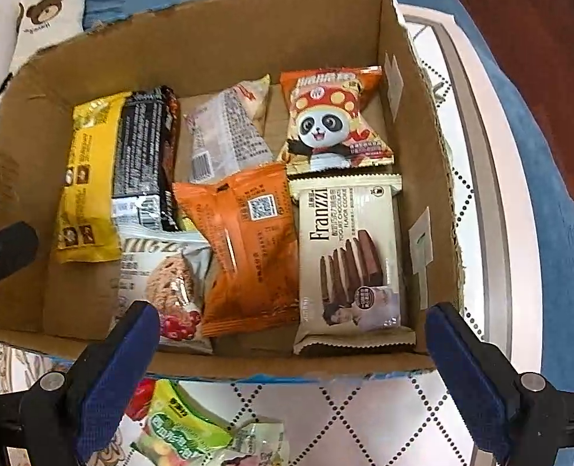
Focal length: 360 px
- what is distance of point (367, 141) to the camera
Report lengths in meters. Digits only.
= 0.254
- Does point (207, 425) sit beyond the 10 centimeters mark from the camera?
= Yes.
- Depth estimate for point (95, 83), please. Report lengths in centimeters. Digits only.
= 30.1
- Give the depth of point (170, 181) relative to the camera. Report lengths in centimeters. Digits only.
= 30.2
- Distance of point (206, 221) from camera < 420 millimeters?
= Yes.
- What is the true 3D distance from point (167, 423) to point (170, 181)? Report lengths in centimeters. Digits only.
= 20.5
